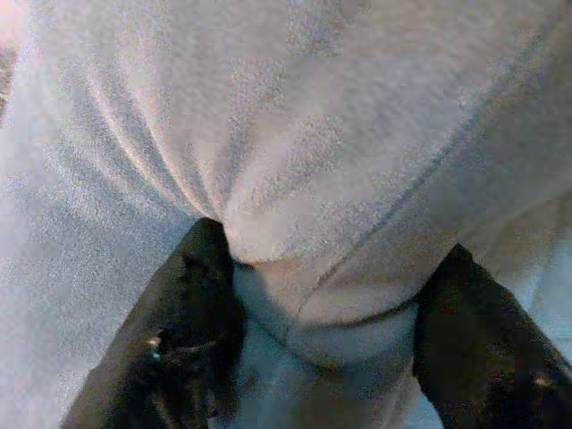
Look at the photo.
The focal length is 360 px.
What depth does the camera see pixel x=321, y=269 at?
~6.7cm.
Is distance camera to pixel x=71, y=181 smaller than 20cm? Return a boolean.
True
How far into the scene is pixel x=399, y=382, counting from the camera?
~8.2cm.
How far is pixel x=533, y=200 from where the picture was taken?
~6.6cm.
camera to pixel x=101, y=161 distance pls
~9.0cm.
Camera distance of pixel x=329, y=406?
~7.9cm.
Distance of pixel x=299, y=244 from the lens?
~6.7cm.
